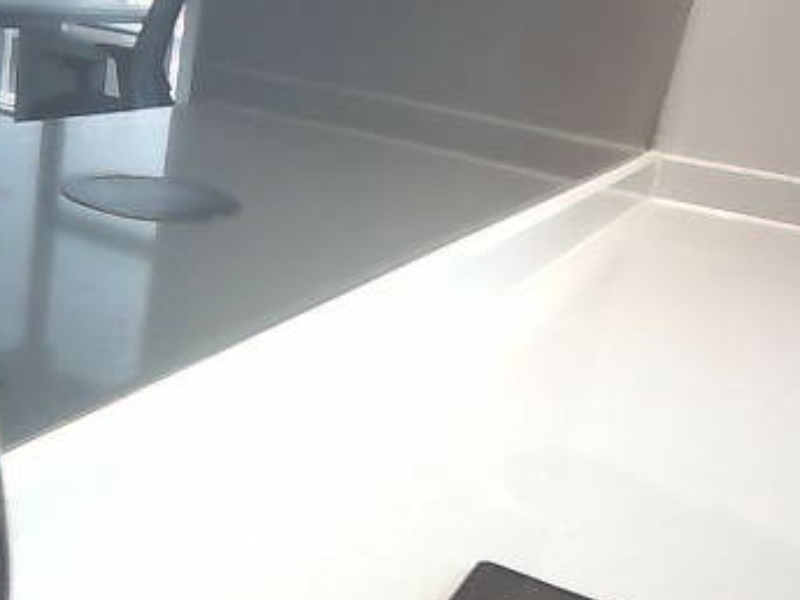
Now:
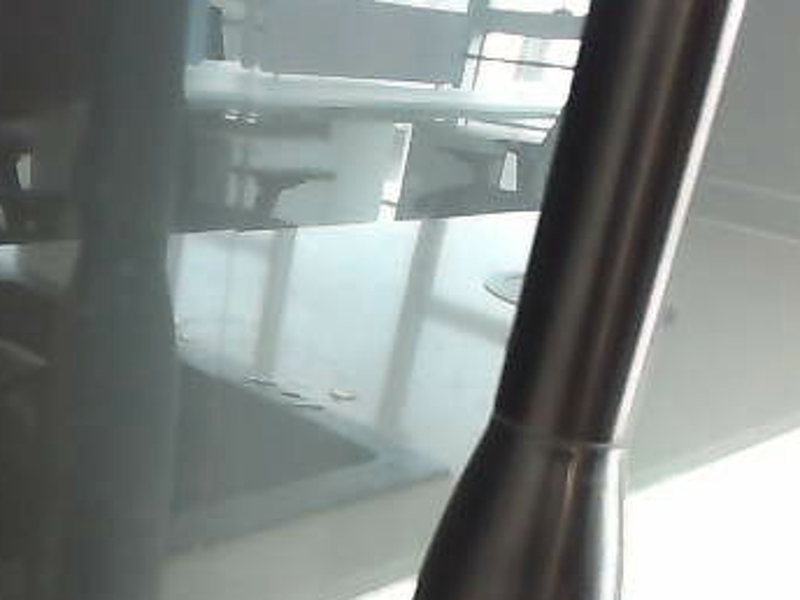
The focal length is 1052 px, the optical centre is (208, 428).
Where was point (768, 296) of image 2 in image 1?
[281, 172]
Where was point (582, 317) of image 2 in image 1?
out of view
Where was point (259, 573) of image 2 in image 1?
out of view
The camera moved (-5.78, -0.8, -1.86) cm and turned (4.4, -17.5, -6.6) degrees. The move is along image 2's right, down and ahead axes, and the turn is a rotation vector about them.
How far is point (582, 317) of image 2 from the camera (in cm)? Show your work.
Same point in image 1: out of view, so can't triangulate
Depth by eye ≈ 17.7 cm
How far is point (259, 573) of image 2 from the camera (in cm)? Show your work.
Same point in image 1: out of view, so can't triangulate
Depth by eye ≈ 27.1 cm
